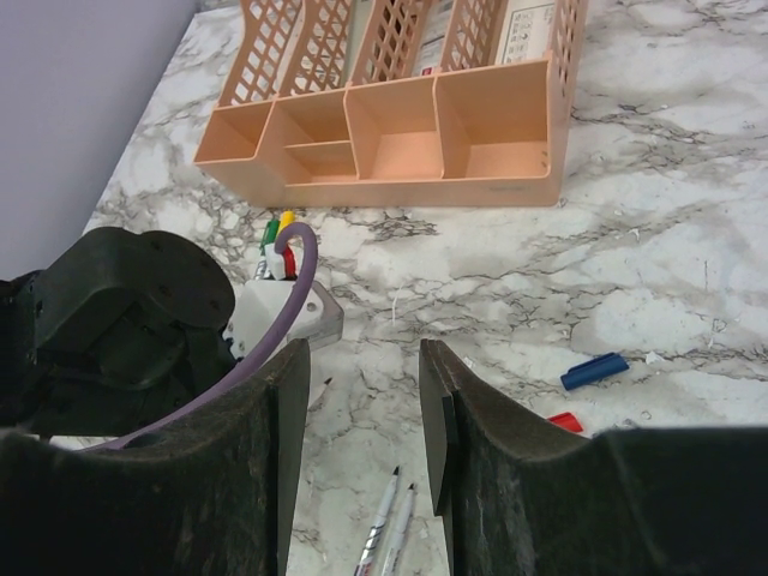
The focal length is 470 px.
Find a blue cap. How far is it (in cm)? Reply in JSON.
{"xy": [606, 365], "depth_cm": 30.2}
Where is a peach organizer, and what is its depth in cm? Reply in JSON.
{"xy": [473, 132], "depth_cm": 39.9}
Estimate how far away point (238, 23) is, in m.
0.69
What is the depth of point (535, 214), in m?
0.37
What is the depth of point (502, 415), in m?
0.09
